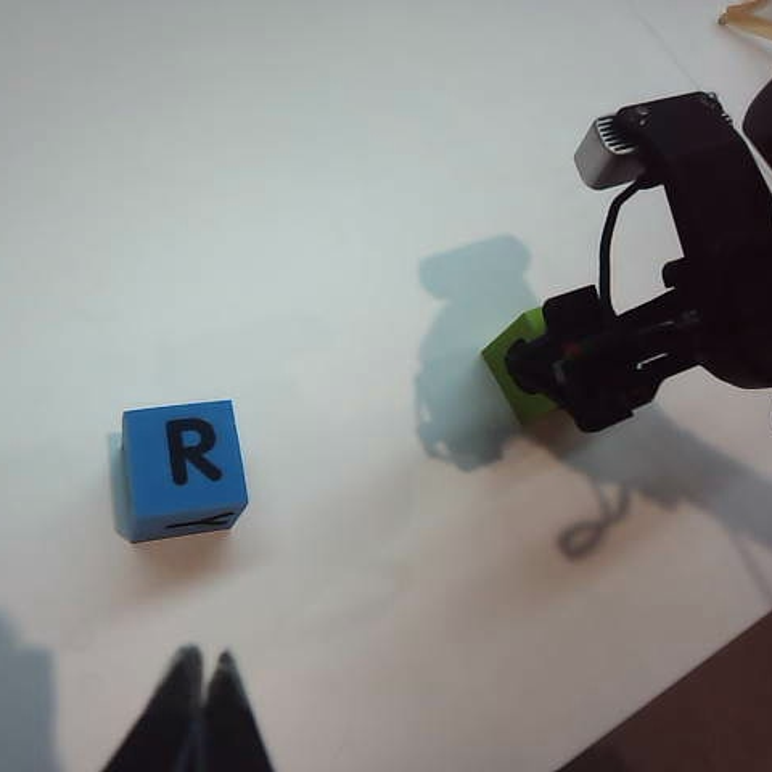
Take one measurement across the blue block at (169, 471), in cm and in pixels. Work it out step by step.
Physical size ~ 5.1 cm
Endpoints: (127, 477), (241, 462)
Apparent size = sqrt((241 - 127)**2 + (477 - 462)**2) = 115 px
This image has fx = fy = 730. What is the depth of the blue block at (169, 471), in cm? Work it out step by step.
Depth = focal length * physical size / apparent size = 730 * 5.1 / 115 = 32.4 cm
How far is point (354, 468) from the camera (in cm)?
39.7
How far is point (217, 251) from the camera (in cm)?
43.4
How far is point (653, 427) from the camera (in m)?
0.45
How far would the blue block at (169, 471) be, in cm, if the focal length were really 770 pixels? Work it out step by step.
Depth = focal length * physical size / apparent size = 770 * 5.1 / 115 = 34.1 cm
